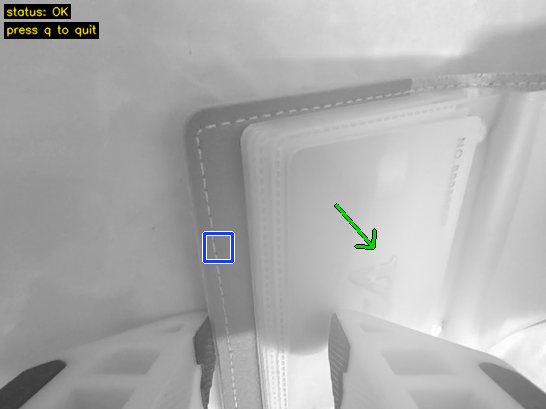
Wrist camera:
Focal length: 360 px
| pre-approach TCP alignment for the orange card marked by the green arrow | right 2.5 cm / up 2.2 cm |
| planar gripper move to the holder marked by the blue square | left 1.2 cm / up 2.7 cm |
